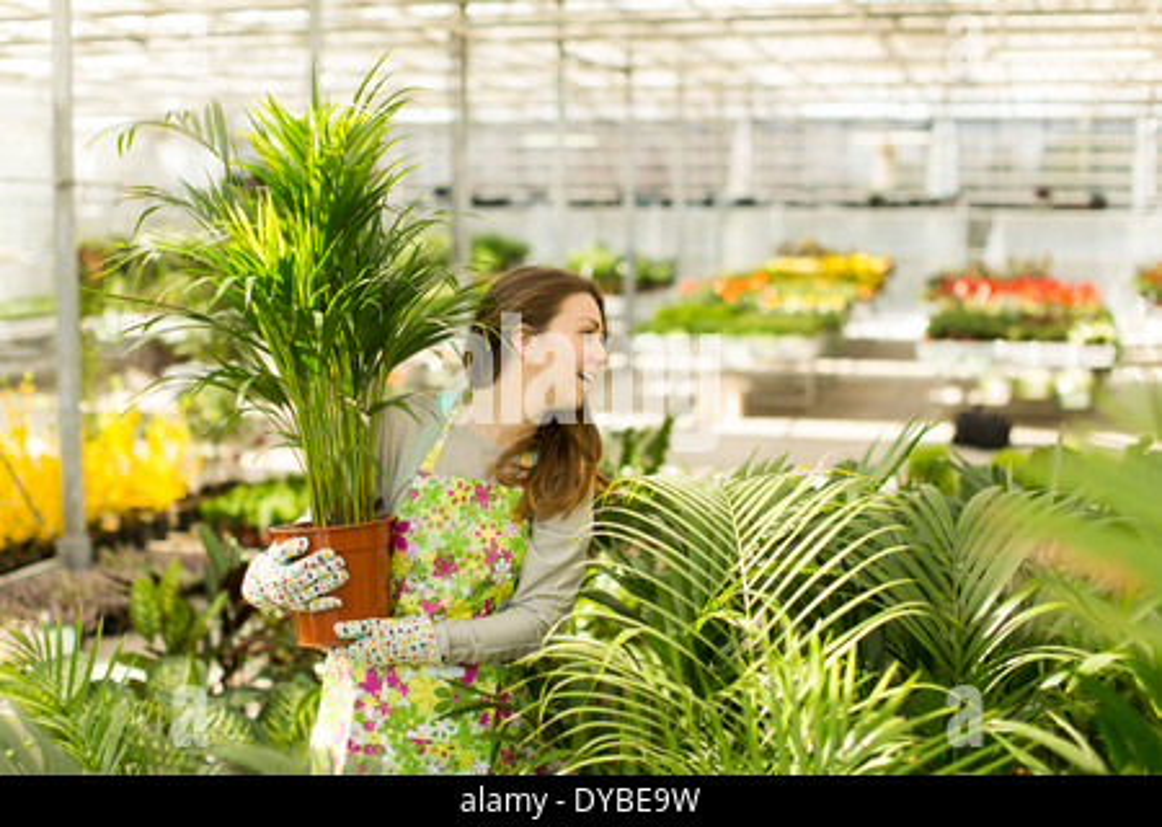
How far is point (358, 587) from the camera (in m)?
1.796
